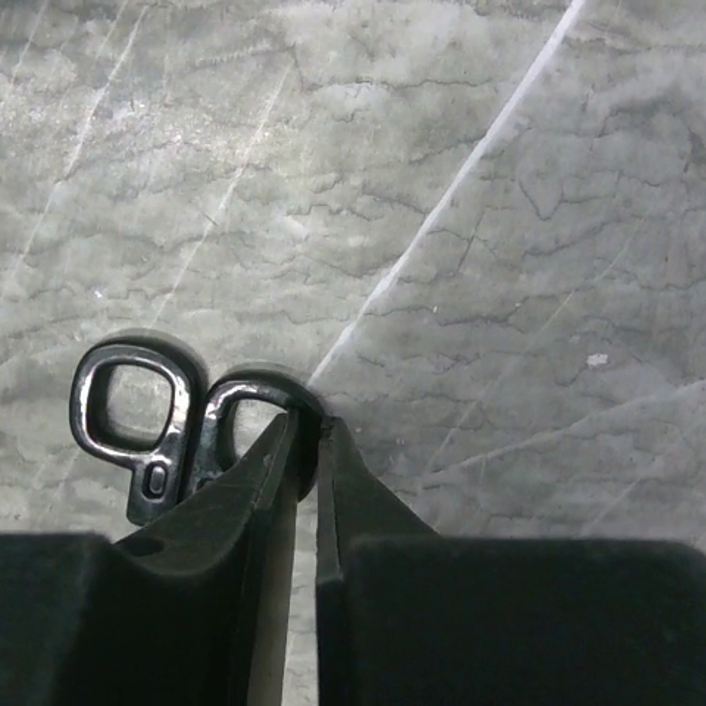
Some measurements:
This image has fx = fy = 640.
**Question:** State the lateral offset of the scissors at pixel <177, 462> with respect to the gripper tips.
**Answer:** left by 3.2 centimeters

